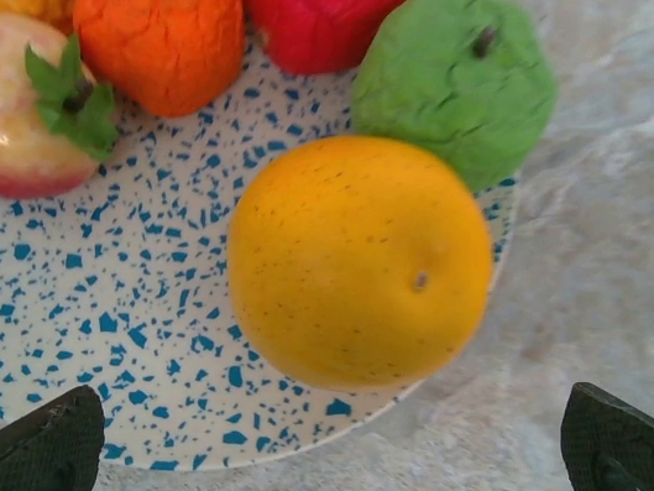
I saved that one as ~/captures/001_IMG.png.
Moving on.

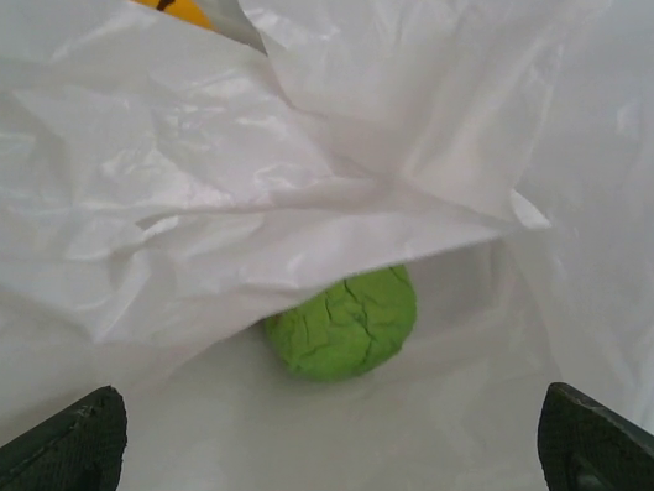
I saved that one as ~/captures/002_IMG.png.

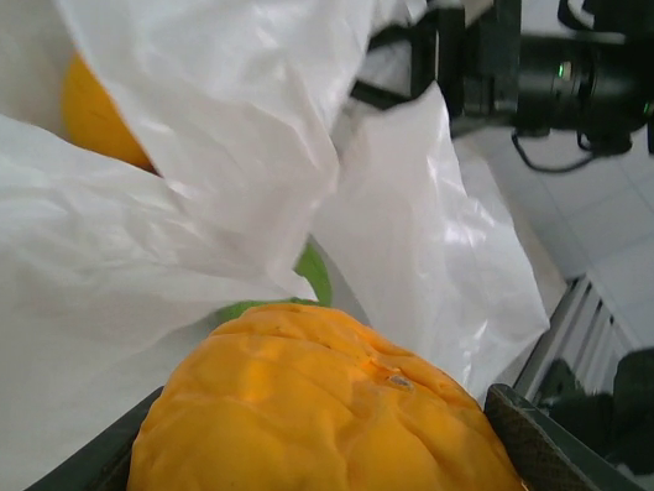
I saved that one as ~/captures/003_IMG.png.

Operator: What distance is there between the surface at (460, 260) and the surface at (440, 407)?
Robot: Roughly 4.8 inches
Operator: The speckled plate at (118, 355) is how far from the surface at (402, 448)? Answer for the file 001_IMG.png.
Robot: Roughly 4.4 inches
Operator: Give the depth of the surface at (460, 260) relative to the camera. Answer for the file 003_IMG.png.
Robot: Roughly 7.6 inches
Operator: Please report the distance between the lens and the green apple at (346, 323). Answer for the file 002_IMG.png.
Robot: Roughly 7.8 inches
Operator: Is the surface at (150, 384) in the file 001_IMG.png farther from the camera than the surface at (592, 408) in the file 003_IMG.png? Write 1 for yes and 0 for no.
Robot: 0
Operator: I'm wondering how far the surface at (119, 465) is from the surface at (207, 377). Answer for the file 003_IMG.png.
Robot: Roughly 0.7 inches
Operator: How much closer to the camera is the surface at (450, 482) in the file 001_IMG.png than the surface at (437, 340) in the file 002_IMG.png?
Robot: 4.4 inches
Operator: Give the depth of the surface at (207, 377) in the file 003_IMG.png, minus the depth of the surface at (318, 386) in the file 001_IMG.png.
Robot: -2.3 inches
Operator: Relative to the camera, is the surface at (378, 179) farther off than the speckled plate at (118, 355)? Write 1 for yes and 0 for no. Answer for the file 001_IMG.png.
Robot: 0
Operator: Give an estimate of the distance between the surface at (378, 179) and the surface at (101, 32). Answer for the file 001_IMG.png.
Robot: Roughly 4.4 inches
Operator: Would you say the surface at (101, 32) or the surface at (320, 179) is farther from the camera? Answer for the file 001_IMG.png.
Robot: The surface at (101, 32)
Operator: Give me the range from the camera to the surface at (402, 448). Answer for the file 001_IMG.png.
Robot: Roughly 7.1 inches
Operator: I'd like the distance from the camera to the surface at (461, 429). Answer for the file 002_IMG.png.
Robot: Roughly 10.8 inches
